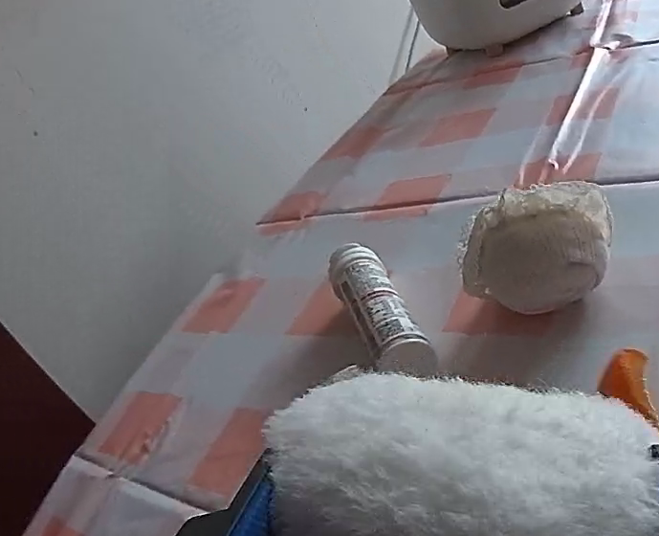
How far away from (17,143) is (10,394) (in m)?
0.285

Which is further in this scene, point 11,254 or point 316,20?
point 316,20

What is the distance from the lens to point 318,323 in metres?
0.351

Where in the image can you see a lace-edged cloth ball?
(541, 252)

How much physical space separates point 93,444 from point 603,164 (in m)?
0.389

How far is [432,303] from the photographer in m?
0.311

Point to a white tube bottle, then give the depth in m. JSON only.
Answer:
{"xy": [379, 309], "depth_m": 0.281}

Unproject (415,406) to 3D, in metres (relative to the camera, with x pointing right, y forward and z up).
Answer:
(0.016, 0.109, -0.026)

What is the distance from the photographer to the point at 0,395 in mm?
397

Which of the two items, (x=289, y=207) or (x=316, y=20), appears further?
(x=316, y=20)

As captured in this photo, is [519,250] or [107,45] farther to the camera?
[107,45]

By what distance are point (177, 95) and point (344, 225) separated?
15.24 inches

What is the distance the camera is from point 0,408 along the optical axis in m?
0.396

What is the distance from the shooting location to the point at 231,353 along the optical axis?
1.233 ft

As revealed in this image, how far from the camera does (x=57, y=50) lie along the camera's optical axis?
1.914 feet

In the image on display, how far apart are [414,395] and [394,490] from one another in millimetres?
22

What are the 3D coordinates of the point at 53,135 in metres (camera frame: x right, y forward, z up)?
(-0.310, 0.587, 0.146)

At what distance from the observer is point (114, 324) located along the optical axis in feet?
2.103

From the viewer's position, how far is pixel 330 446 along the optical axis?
107mm
